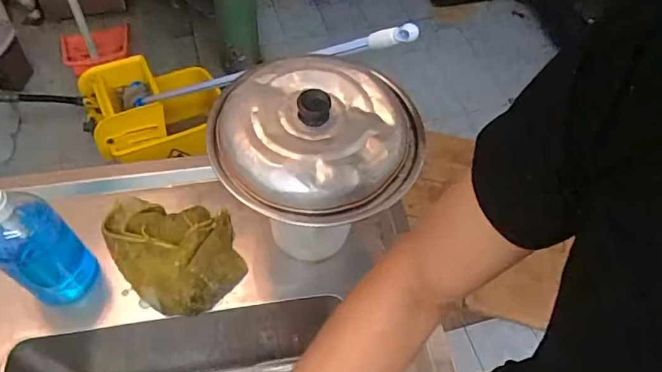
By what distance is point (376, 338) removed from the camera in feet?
1.328

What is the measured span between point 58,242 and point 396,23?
7.220 ft

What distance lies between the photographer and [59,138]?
71.56 inches

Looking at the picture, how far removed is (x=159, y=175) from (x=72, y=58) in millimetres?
1493

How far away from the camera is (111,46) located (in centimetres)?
209.5

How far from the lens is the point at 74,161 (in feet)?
6.057

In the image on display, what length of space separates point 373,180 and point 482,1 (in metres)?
2.370

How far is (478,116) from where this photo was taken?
2.206m

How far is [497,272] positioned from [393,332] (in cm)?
9.4

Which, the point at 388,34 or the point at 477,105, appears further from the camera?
the point at 477,105

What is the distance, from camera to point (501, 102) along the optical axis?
88.95 inches

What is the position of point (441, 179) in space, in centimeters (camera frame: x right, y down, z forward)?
(38.5, -2.2, 177.3)

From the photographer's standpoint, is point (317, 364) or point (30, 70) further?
point (30, 70)

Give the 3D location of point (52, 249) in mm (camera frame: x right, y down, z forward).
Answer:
(-350, 80, 610)

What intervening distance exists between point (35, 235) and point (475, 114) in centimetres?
194.2

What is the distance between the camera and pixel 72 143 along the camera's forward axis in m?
1.840

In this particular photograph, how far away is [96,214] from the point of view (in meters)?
0.760

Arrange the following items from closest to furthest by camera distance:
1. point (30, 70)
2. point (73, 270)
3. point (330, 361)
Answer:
point (330, 361)
point (73, 270)
point (30, 70)

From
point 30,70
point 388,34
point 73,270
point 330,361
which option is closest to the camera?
point 330,361

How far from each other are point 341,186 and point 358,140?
6.1cm

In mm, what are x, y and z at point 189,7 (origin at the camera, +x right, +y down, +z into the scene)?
(-714, -898, 2456)

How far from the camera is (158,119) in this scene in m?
1.479
